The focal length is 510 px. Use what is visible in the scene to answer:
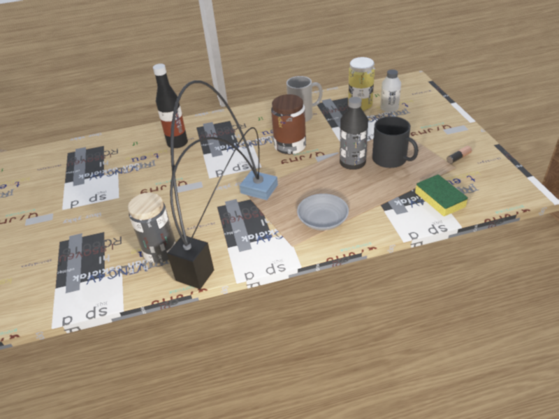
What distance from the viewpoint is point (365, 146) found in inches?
49.18

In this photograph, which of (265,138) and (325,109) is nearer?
(265,138)

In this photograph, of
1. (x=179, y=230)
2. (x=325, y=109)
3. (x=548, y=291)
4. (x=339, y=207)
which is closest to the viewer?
(x=179, y=230)

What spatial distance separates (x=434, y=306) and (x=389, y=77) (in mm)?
935

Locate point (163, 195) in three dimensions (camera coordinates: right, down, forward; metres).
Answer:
(-0.288, -0.034, 1.261)

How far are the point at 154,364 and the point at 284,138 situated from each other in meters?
1.004

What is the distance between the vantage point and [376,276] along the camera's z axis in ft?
6.716

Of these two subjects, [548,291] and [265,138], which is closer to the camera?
[265,138]

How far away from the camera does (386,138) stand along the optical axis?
122.4cm

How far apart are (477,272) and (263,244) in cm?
124.3

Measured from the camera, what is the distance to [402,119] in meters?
1.265

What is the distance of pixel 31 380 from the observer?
5.913 feet

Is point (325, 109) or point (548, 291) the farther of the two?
point (548, 291)

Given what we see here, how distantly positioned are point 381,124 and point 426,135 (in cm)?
16.7

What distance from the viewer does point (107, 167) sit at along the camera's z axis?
4.479ft

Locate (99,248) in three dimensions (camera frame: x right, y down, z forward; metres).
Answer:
(-0.404, 0.087, 1.139)

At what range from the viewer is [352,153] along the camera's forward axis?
1249 mm

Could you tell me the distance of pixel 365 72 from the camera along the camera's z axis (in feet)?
4.616

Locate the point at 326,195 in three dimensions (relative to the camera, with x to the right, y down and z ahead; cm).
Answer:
(10.9, -3.3, 117.5)

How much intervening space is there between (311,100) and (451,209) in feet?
1.727

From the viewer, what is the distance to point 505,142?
104.52 inches

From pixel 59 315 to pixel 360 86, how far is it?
96.7cm

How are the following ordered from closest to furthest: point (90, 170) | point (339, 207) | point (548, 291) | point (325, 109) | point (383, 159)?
1. point (339, 207)
2. point (383, 159)
3. point (90, 170)
4. point (325, 109)
5. point (548, 291)
